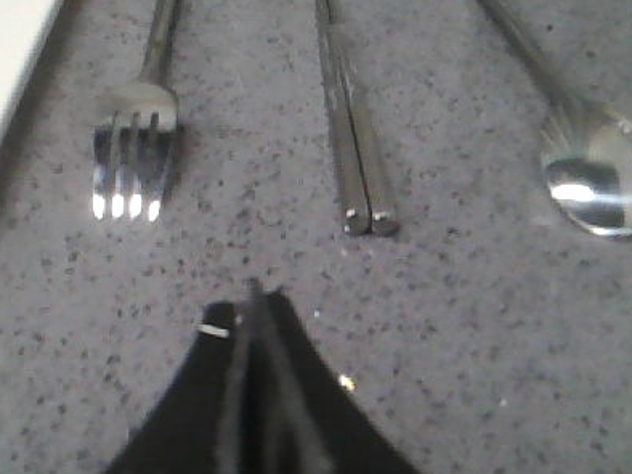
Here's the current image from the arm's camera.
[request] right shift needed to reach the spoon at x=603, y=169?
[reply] Yes
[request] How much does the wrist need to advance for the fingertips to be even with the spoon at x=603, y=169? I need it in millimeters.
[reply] The approach-axis offset between the TCP and the spoon at x=603, y=169 is 123 mm.
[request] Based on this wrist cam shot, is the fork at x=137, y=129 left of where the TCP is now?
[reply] Yes
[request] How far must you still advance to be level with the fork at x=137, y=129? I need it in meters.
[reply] The fork at x=137, y=129 lies ahead of the gripper tips, along the gripper axis, by 0.119 m.
